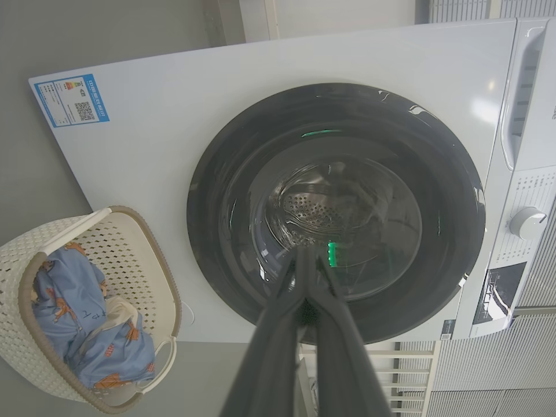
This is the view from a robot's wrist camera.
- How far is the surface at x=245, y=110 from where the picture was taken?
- approximately 15.9 inches
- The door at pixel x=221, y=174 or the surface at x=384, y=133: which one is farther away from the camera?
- the door at pixel x=221, y=174
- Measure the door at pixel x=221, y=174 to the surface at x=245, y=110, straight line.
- approximately 4.1 inches
